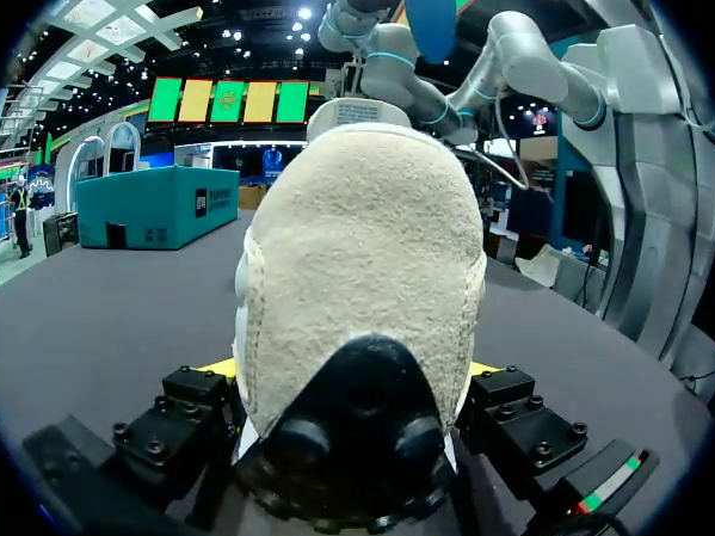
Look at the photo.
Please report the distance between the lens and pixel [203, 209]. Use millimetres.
Somewhere near 435 millimetres.
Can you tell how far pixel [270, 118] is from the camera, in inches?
Depth: 177.3 inches.
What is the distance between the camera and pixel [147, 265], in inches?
Close to 10.5 inches.
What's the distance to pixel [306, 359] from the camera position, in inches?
Pixel [306, 359] sits about 2.1 inches away.
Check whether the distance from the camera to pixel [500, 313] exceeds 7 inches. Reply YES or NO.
YES
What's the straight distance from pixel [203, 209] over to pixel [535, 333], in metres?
~0.572 metres
